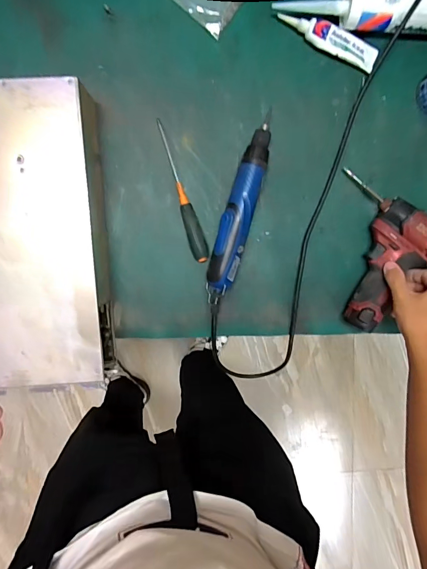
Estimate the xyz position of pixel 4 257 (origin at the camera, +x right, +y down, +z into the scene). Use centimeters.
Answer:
(-27.0, -3.5, 47.7)

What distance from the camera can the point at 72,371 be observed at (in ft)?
1.603

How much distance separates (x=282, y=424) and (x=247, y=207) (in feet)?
3.468

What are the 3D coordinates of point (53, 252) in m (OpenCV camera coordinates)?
(-0.208, -0.042, 0.481)

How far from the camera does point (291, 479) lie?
2.051 feet

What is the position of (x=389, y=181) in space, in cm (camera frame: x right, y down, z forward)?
(27.2, -15.9, 57.0)

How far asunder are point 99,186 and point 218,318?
260mm

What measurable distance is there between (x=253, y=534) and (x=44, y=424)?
1.122m

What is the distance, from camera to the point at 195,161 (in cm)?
54.8

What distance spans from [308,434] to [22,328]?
1.186 m

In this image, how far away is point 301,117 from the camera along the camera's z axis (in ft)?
1.791

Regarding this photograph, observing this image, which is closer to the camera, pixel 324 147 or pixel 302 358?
pixel 324 147

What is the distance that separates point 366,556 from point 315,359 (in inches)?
30.89

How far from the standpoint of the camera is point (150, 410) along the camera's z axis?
130.1 cm

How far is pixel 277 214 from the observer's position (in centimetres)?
56.2

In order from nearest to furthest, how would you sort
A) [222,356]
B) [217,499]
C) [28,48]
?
[217,499], [28,48], [222,356]

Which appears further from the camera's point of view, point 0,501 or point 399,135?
point 0,501

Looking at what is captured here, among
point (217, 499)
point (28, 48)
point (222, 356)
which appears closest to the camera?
point (217, 499)

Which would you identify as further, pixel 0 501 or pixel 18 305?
pixel 0 501

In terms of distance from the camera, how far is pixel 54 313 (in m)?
0.487

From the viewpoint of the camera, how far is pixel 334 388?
136.2 centimetres

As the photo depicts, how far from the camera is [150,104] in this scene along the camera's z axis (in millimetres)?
536

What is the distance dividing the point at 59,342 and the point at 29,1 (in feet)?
1.549
